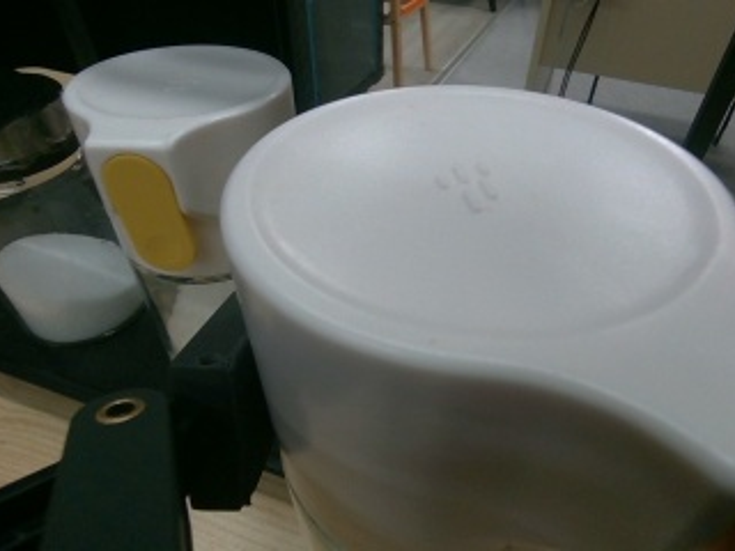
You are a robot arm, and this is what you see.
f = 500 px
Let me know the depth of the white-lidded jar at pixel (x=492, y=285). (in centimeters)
4.5

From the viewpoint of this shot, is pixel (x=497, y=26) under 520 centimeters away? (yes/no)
yes

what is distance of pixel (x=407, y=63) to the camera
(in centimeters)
217.1

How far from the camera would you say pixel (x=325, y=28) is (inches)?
57.6

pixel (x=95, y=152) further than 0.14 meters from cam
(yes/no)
no

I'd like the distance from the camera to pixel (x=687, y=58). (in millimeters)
1150

